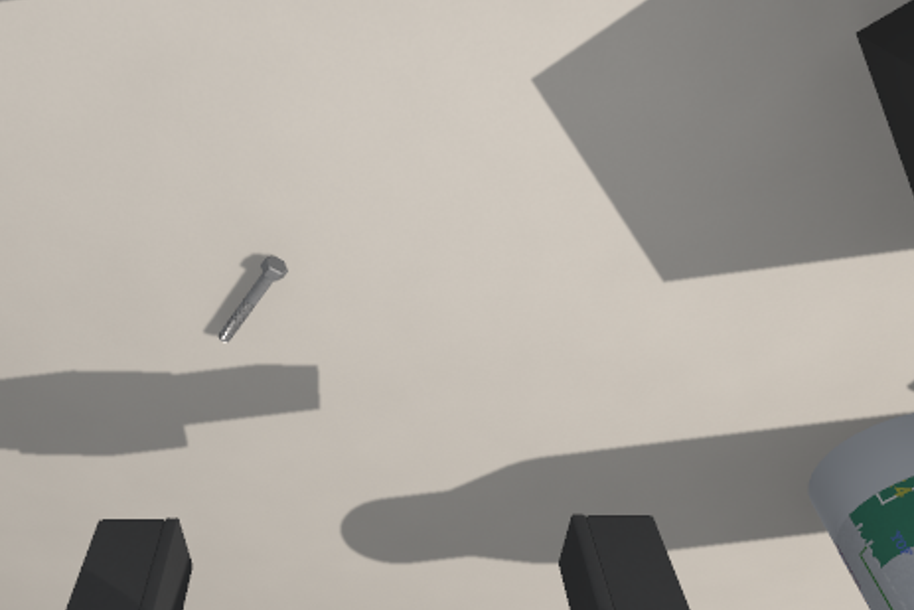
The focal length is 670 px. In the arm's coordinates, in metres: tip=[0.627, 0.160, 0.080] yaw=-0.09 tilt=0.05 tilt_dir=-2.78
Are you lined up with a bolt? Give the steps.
Bolt: pixel (255, 295)
Going straight down, the gripper lands at: (382, 349)
Offset right in the picture ≈ -0.026 m
Offset up in the picture ≈ 0.018 m
Picture right, in the arm's axes = (cos(yaw), sin(yaw)) = (cos(-0.09), sin(-0.09)) = (0.996, -0.090)
Picture up, in the arm's axes = (-sin(yaw), cos(yaw)) = (0.090, 0.996)
Move = offset right × picture right + offset up × picture up = -0.026 × (0.996, -0.090) + 0.018 × (0.090, 0.996) = (-0.024, 0.020) m
Goal = tip + move = (0.627, 0.160) + (-0.024, 0.020) = (0.603, 0.180) m
Distance to move = √((-0.024)² + 0.020²) = 0.031 m
Lined up (within 0.02 m)? 0.031 ≥ 0.02, so no
